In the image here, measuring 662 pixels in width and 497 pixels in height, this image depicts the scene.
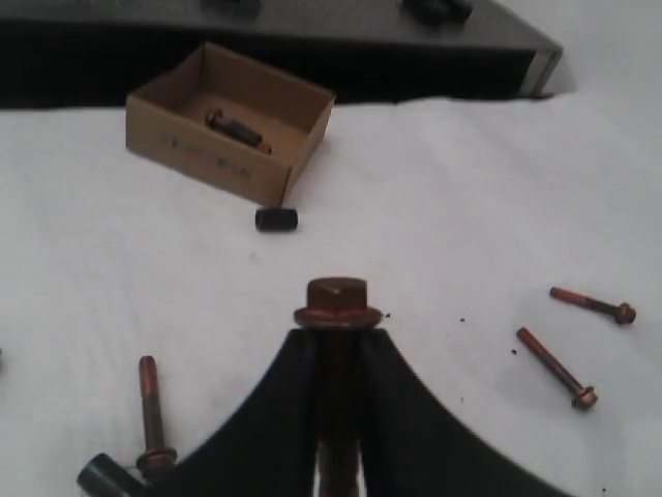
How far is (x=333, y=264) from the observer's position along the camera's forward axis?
0.410m

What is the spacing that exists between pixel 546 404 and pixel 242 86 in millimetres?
397

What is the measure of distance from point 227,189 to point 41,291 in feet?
0.537

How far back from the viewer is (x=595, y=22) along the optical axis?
768mm

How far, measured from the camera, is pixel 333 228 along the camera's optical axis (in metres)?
0.442

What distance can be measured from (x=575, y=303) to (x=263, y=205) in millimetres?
285

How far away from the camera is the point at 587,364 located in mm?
401

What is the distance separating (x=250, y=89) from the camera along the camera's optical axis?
0.526m

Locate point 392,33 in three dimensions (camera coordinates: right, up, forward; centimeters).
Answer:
(7.9, 25.1, 66.7)

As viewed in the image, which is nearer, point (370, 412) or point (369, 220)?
point (370, 412)

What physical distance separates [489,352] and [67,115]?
16.03 inches

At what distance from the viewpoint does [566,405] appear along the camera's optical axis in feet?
1.203

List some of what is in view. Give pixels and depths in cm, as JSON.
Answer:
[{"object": "bolt", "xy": [336, 302], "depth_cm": 12.0}, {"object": "small black sleeve", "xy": [104, 479], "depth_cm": 24.5}]

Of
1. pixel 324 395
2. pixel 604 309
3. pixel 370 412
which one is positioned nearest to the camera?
pixel 370 412

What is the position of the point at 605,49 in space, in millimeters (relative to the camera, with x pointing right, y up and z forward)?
(404, 261, 760)

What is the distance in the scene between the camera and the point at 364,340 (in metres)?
0.107

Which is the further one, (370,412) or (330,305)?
(330,305)

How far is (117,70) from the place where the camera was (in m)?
0.504
